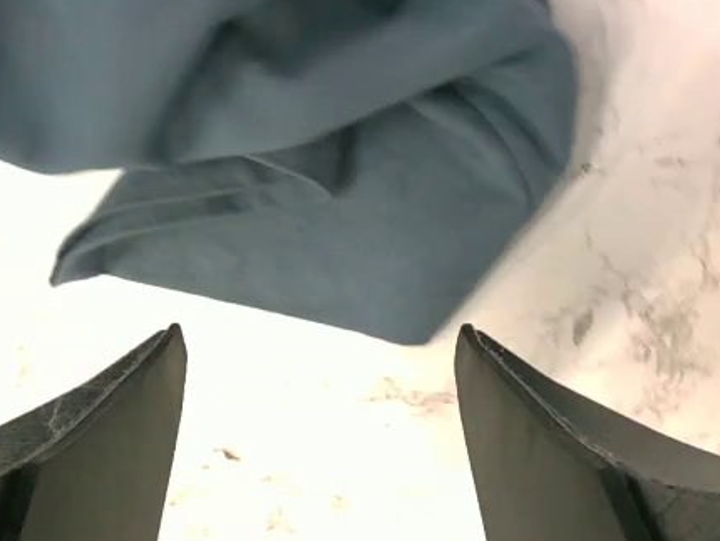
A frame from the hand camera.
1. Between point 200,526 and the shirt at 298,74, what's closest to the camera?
the shirt at 298,74
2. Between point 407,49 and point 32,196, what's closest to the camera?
point 407,49
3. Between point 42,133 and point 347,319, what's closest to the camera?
point 42,133
